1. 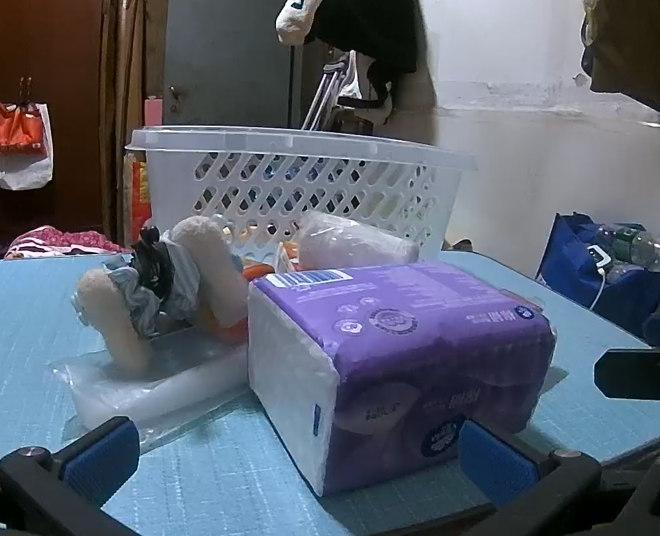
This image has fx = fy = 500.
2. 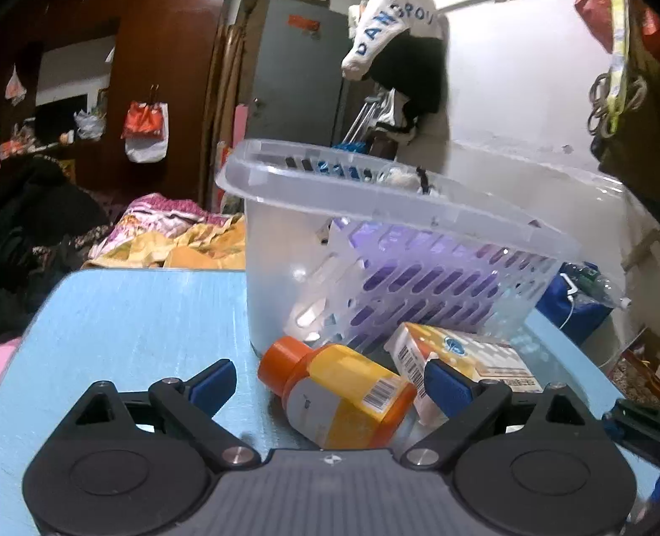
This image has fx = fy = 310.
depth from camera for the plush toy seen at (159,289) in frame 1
0.263 m
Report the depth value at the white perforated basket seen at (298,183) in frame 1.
0.370 m
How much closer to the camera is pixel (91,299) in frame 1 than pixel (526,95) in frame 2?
0.539 m
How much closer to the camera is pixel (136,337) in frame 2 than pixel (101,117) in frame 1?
2.064 m
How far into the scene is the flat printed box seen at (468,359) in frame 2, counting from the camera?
0.189 m
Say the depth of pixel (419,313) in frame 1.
0.199 m
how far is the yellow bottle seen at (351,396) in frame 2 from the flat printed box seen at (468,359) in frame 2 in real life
0.101 m
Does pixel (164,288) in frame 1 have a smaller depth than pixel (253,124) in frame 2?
Yes
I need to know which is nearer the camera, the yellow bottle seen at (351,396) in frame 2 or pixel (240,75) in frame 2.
The yellow bottle seen at (351,396) in frame 2
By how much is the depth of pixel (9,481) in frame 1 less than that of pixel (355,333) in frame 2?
0.132 m
